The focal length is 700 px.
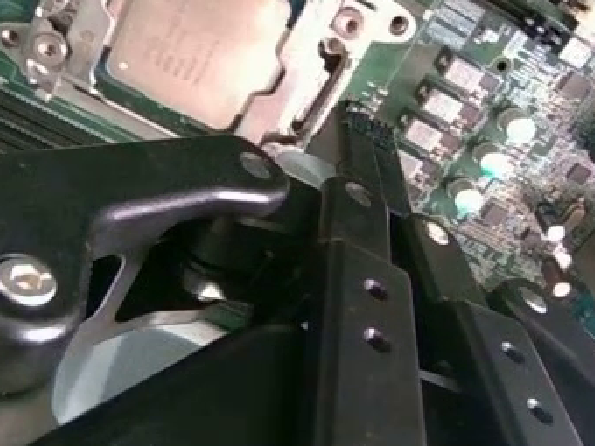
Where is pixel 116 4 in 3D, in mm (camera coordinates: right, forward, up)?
(-48, 182, 58)

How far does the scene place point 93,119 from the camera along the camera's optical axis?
20.4cm

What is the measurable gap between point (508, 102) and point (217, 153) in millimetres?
115

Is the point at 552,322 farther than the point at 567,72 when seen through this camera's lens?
No

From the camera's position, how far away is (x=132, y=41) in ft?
0.61

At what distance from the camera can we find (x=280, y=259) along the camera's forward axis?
117mm

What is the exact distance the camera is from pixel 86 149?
0.322 feet

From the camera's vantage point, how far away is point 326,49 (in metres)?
0.19

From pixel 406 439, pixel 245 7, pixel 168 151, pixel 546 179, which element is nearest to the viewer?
pixel 406 439

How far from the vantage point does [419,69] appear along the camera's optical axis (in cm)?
19.6

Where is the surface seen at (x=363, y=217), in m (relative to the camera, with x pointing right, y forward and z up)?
(0.011, 0.119, 0.001)

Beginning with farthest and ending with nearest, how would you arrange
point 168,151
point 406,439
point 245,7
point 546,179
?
1. point 546,179
2. point 245,7
3. point 168,151
4. point 406,439

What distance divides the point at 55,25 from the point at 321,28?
7.3 centimetres

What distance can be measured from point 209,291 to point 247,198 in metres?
0.02

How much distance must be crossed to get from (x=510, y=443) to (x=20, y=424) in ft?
0.17

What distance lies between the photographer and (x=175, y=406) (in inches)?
2.86

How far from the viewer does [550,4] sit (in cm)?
18.1

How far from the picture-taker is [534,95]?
0.651 feet

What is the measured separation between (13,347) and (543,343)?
0.263 ft

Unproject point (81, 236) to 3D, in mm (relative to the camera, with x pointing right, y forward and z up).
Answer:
(-26, 83, -2)

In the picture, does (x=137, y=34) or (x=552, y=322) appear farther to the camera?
(x=137, y=34)

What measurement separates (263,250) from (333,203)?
0.01 meters

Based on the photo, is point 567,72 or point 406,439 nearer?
point 406,439
